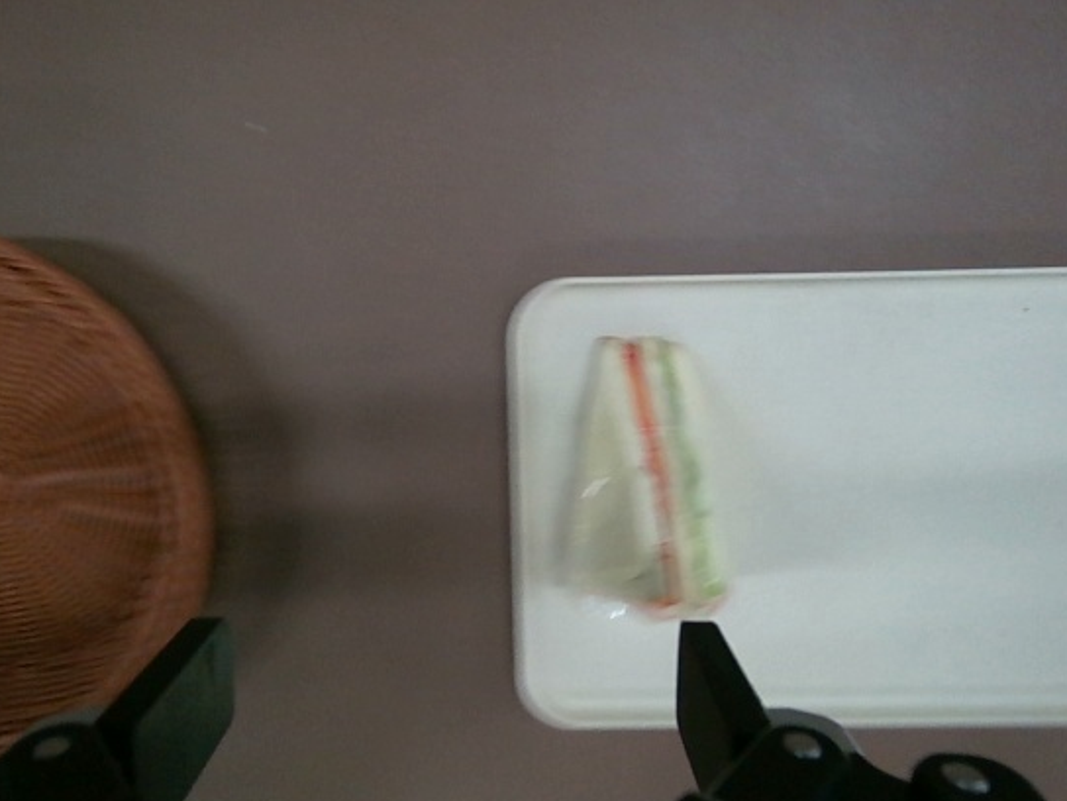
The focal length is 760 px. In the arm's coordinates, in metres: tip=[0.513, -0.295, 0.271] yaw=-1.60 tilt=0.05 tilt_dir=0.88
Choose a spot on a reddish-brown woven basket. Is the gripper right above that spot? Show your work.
Reddish-brown woven basket: pixel (24, 474)
Going straight down, the gripper lands at: (513, 414)
Offset right in the picture ≈ -0.281 m
Offset up in the picture ≈ -0.030 m
Picture right, in the arm's axes = (cos(yaw), sin(yaw)) = (cos(-1.60), sin(-1.60)) = (-0.029, -1.000)
Picture up, in the arm's axes = (-sin(yaw), cos(yaw)) = (1.000, -0.029)
Move = offset right * picture right + offset up * picture up = -0.281 * (-0.029, -1.000) + (-0.030) * (1.000, -0.029) = (-0.022, 0.282) m
New position = tip + move = (0.513, -0.295) + (-0.022, 0.282) = (0.491, -0.013) m
Length of the move = sqrt((-0.022)^2 + 0.282^2) = 0.283 m
Lined up (within 0.02 m)? 0.283 >= 0.02, so no
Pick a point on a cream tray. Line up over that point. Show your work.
Cream tray: pixel (905, 491)
Going straight down, the gripper lands at: (513, 414)
Offset right in the picture ≈ 0.221 m
Offset up in the picture ≈ -0.047 m
Picture right, in the arm's axes = (cos(yaw), sin(yaw)) = (cos(-1.60), sin(-1.60)) = (-0.029, -1.000)
Picture up, in the arm's axes = (-sin(yaw), cos(yaw)) = (1.000, -0.029)
Move = offset right * picture right + offset up * picture up = 0.221 * (-0.029, -1.000) + (-0.047) * (1.000, -0.029) = (-0.053, -0.220) m
New position = tip + move = (0.513, -0.295) + (-0.053, -0.220) = (0.460, -0.515) m
Length of the move = sqrt((-0.053)^2 + (-0.220)^2) = 0.226 m
Lined up before the move (within 0.02 m)? 0.226 >= 0.02, so no
